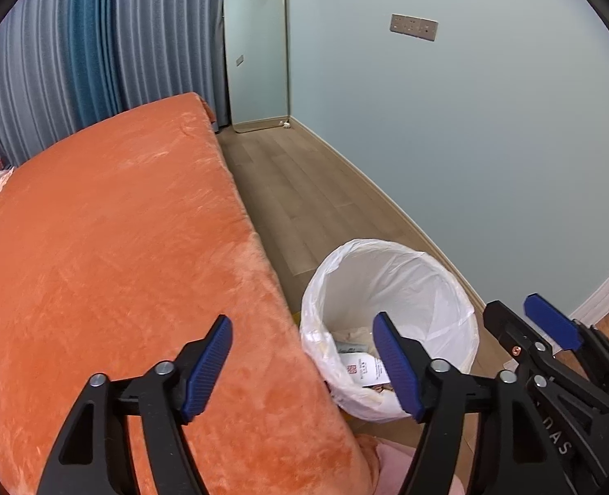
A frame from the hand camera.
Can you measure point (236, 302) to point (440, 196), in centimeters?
~94 cm

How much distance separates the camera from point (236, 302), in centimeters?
About 34 cm.

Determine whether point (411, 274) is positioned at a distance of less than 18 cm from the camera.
no

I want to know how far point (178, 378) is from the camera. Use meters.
Close to 0.07 m.

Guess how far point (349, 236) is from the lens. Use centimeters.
The depth is 113 cm.

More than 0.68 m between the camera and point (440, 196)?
yes

